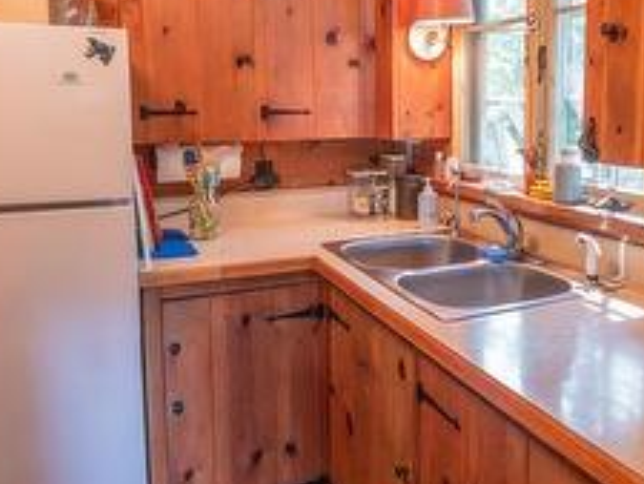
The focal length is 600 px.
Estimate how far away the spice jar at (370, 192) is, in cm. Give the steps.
Edges: (370, 168), (370, 217)
True span ≈ 20.8 cm
Apparent span = 217 - 168 = 49 px
Depth = focal length * true span / apparent span = 600 * 20.8 / 49 = 254.7 cm
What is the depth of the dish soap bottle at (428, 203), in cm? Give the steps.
Edges: (428, 177), (428, 229)
True span ≈ 20.5 cm
Apparent span = 229 - 177 = 52 px
Depth = focal length * true span / apparent span = 600 * 20.5 / 52 = 236.5 cm
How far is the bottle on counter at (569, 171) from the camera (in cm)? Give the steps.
Edges: (571, 147), (570, 204)
True span ≈ 16.8 cm
Apparent span = sqrt((571 - 570)^2 + (204 - 147)^2) = 57 px
Depth = focal length * true span / apparent span = 600 * 16.8 / 57 = 176.8 cm
